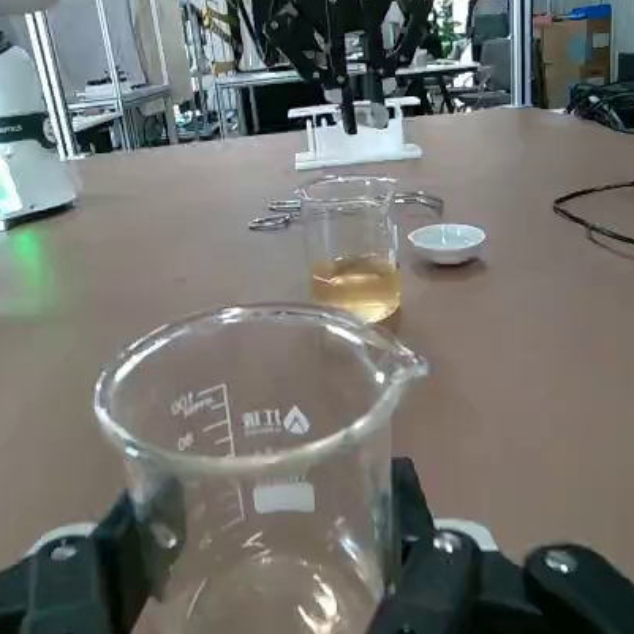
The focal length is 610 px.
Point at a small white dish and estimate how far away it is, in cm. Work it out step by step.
Location: (441, 244)
Endpoints: (411, 244), (481, 244)
Span in the image = 481 - 411 = 70 px
Real span: about 6.0 cm
Distance = focal length * real span / span in the image = 610 * 6.0 / 70 = 52.3 cm
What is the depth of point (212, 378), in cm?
16.4
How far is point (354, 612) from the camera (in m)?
0.138
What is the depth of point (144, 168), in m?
1.258
